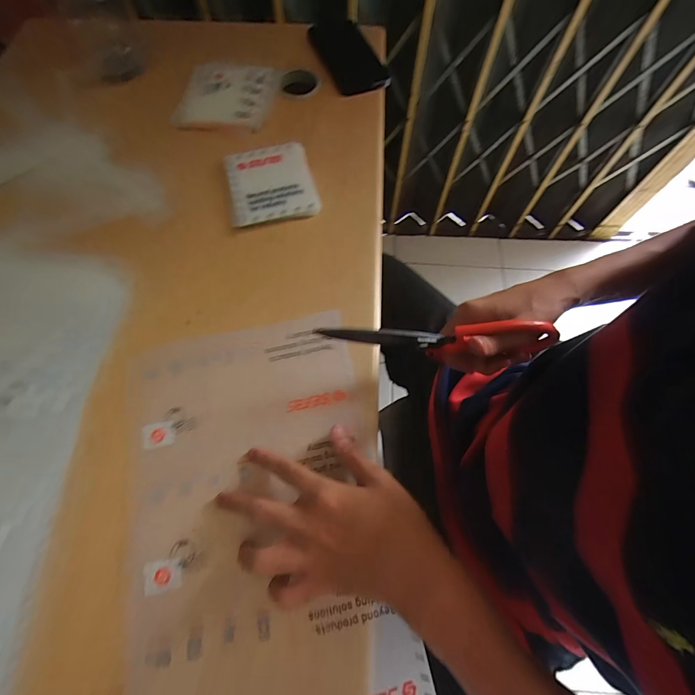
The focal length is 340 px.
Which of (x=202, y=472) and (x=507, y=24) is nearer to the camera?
(x=202, y=472)

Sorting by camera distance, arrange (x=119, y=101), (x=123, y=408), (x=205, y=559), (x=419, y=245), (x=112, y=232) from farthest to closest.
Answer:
(x=419, y=245), (x=119, y=101), (x=112, y=232), (x=123, y=408), (x=205, y=559)

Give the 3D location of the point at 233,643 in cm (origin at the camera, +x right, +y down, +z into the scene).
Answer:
(-8.4, 21.8, 25.0)

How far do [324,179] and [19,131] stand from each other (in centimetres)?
42.4

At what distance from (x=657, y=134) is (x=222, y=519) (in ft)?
4.52

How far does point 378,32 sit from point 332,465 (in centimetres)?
65.5

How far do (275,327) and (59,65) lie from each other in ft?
1.59

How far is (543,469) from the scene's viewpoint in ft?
1.01

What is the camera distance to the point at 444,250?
4.252 feet

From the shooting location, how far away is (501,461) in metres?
0.34

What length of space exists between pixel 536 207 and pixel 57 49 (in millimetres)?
1329

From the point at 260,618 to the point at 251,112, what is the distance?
551mm

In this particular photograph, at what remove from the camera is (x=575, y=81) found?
0.83m

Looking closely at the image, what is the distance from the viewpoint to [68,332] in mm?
338

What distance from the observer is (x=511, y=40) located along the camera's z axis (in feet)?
2.50

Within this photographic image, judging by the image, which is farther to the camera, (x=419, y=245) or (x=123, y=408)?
(x=419, y=245)

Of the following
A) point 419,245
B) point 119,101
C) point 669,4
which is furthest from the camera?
point 419,245

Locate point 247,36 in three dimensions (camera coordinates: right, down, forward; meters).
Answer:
(-0.153, -0.477, 0.521)

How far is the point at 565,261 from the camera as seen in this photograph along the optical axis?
128.9 centimetres

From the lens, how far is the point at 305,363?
0.33 metres

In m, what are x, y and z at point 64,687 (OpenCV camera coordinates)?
(-0.200, 0.240, 0.239)

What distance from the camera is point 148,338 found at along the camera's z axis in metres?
0.34

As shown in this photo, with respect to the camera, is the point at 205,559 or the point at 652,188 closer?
the point at 205,559
